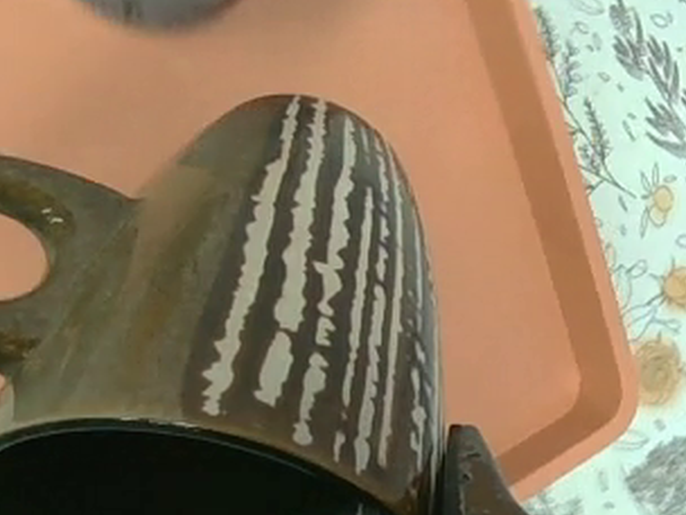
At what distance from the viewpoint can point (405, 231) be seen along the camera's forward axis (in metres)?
0.137

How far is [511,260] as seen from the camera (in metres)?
0.316

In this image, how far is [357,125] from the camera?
0.147 metres

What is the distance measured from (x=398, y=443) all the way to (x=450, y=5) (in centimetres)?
23.4

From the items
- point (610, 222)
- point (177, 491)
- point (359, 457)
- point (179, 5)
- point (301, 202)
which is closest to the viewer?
point (359, 457)

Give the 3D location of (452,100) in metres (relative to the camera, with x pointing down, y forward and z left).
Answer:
(-0.054, 0.312, -0.039)

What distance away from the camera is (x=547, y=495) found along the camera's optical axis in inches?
13.22

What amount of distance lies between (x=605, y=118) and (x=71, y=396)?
0.981 ft

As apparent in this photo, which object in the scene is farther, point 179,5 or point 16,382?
point 179,5

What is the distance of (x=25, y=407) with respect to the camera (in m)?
0.106

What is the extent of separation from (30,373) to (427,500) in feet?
0.171

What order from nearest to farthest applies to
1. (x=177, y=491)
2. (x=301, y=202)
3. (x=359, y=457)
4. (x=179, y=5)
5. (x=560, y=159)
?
(x=359, y=457), (x=301, y=202), (x=177, y=491), (x=179, y=5), (x=560, y=159)

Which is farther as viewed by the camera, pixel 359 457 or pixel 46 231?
pixel 46 231

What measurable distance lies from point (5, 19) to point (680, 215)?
10.50 inches

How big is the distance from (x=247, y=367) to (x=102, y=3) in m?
0.182

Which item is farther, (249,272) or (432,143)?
(432,143)

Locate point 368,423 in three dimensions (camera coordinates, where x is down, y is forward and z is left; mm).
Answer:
(20, 107, -3)

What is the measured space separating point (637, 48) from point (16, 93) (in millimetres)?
242

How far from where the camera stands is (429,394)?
123 mm

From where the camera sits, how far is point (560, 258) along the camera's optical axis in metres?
0.314

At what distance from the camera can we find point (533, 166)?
312 mm

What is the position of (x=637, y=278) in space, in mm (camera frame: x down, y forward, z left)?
(9, 360, -123)

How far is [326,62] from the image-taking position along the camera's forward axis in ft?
0.966
